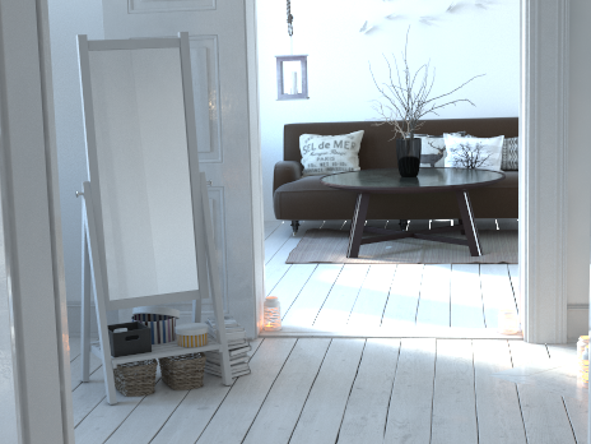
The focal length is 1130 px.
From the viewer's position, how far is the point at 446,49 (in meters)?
9.20

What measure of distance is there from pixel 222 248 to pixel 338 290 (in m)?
1.41

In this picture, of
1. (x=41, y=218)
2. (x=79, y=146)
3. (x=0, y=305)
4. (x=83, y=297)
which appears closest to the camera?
(x=0, y=305)

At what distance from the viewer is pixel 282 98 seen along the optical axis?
8.05 metres

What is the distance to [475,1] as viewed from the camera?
9.09 meters

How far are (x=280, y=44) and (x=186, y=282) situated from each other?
488cm

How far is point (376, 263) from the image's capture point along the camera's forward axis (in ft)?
24.6

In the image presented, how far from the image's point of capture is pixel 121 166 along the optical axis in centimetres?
468

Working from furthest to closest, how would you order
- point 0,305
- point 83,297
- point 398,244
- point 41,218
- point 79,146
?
point 398,244 → point 79,146 → point 83,297 → point 41,218 → point 0,305

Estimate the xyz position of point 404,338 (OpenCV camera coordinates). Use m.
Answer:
(0.53, 0.57, 5.52)

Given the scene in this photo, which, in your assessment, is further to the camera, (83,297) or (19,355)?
(83,297)

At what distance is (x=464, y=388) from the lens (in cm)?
469

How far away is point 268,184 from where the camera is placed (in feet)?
31.3

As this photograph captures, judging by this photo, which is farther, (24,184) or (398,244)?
(398,244)

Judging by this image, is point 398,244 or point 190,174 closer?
point 190,174

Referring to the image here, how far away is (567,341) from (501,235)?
318 cm

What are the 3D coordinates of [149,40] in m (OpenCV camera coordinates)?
(-0.61, -0.76, 4.72)

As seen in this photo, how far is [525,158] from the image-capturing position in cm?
531

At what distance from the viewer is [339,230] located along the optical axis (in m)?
8.97

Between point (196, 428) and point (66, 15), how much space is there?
2322 mm

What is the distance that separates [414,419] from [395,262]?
3290 millimetres

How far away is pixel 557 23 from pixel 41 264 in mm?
3216

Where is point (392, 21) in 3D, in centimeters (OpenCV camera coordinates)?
(78, -162, 922)
